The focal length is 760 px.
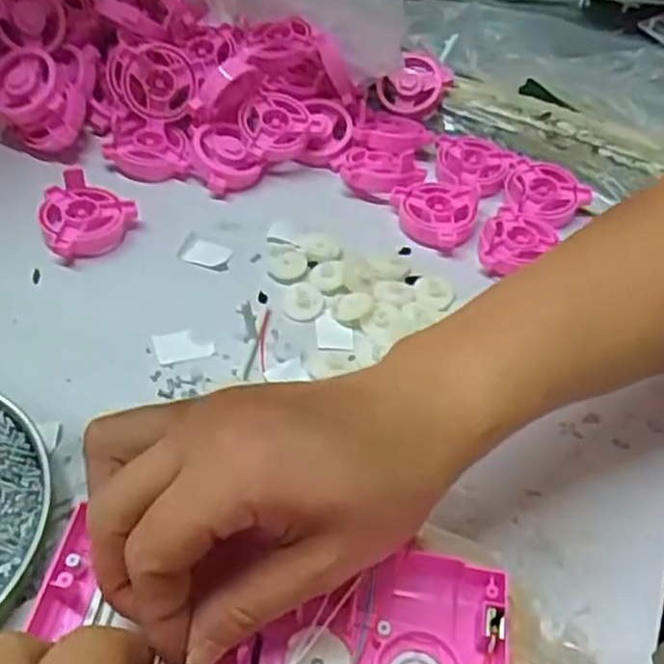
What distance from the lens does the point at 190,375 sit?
383mm

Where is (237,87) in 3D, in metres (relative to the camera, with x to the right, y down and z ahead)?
(-0.061, -0.158, 0.485)

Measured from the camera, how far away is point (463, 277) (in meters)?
0.457

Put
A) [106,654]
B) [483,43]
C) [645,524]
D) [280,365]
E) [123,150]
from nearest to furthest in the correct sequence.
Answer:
[106,654]
[645,524]
[280,365]
[123,150]
[483,43]

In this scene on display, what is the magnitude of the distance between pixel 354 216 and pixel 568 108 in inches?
7.60

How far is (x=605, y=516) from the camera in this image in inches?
13.91

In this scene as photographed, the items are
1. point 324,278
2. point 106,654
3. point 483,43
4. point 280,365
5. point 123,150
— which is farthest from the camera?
point 483,43

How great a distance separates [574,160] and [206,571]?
0.404m

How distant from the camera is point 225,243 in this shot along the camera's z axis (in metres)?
0.450

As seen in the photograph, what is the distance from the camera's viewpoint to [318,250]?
0.447 metres

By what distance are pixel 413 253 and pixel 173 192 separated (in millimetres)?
157

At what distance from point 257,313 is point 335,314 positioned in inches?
1.69

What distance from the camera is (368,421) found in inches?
9.56

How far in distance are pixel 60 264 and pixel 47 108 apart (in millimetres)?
114

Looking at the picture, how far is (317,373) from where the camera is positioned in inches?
15.34

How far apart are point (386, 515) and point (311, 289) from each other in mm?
205

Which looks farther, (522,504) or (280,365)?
(280,365)

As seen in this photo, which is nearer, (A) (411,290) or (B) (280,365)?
(B) (280,365)

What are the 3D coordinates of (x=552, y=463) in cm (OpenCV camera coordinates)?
(10.7, 6.4, 37.0)

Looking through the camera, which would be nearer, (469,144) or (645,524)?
(645,524)

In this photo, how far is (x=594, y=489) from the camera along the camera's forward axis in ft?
1.190

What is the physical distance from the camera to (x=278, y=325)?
16.17 inches

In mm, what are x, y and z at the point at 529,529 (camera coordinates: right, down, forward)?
(89, 89, 343)
